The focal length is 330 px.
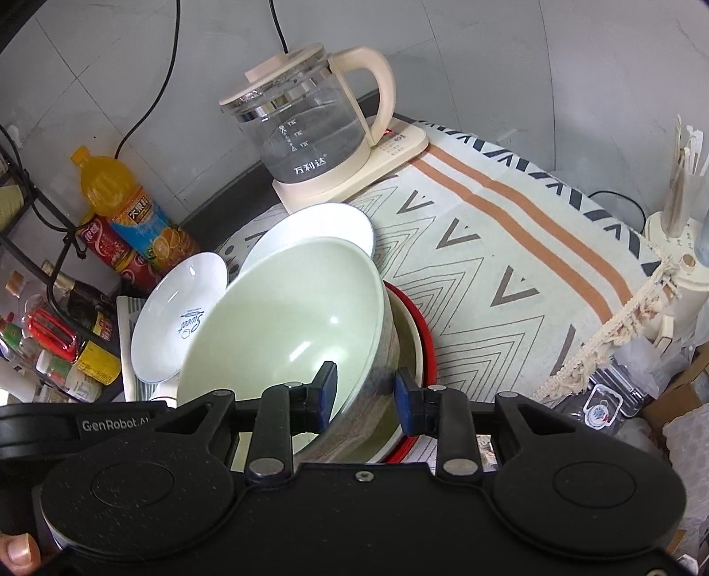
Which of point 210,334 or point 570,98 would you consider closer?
point 210,334

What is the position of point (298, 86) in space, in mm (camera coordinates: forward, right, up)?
(319, -75, 237)

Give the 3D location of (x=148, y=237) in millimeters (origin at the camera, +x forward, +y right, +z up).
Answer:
(427, -334, 86)

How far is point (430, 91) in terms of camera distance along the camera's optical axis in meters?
0.597

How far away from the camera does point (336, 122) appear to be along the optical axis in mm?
367

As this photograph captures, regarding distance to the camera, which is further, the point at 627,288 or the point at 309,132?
the point at 309,132

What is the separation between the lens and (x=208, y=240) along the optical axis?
522 mm

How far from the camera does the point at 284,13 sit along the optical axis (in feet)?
1.250

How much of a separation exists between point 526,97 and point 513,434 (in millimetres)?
958

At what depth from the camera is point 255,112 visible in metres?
0.333

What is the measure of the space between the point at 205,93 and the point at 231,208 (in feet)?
0.690

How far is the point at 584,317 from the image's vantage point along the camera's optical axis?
23.9cm

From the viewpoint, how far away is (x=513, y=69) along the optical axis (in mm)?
635

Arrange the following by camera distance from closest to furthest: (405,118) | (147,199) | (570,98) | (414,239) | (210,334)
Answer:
(210,334) < (414,239) < (147,199) < (405,118) < (570,98)

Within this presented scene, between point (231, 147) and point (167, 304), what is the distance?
283mm

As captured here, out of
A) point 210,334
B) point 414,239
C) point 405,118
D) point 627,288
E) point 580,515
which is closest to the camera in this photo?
point 580,515

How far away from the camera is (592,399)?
642 mm

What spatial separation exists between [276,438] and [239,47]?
562 mm

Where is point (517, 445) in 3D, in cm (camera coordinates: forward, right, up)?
(6.2, 3.4, -3.4)

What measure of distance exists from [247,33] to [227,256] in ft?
1.218

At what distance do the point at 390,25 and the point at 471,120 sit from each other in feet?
1.045

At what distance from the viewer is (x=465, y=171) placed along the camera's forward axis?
389mm

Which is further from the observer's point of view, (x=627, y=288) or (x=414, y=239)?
(x=414, y=239)
